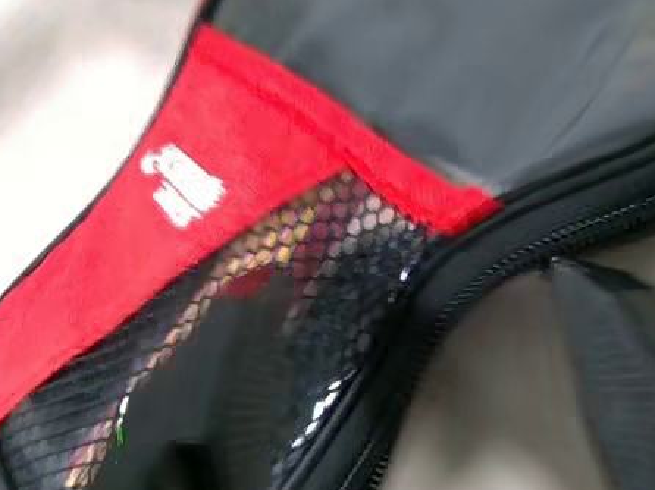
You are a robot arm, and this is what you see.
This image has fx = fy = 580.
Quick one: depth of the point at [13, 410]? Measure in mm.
162 mm.

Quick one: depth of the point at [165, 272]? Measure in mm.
153 mm.

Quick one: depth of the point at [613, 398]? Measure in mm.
77 mm.

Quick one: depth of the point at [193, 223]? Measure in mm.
154 mm.

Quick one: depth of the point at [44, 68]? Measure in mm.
274 mm.

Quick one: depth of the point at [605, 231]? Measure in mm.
106 mm.

